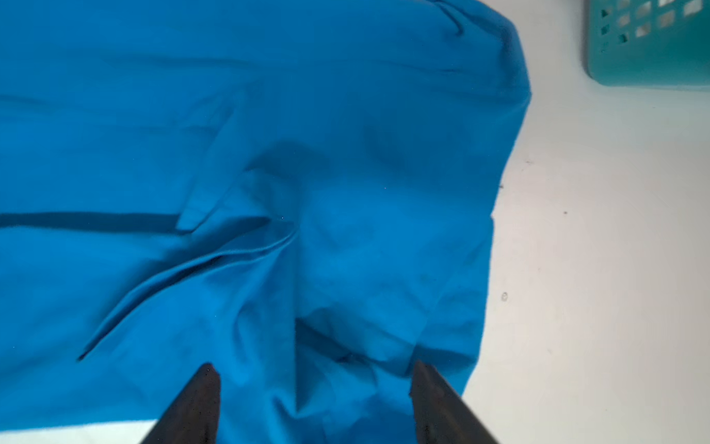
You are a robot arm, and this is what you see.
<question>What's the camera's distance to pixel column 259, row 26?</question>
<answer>18.0 cm</answer>
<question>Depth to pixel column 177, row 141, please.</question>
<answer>17.9 cm</answer>
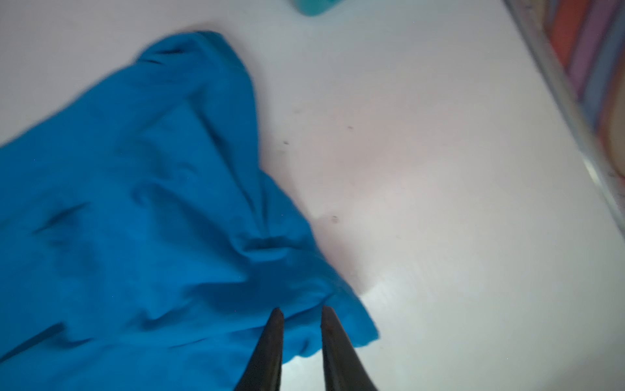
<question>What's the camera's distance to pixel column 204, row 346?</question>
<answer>16.4 cm</answer>
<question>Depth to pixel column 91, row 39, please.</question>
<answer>17.8 cm</answer>
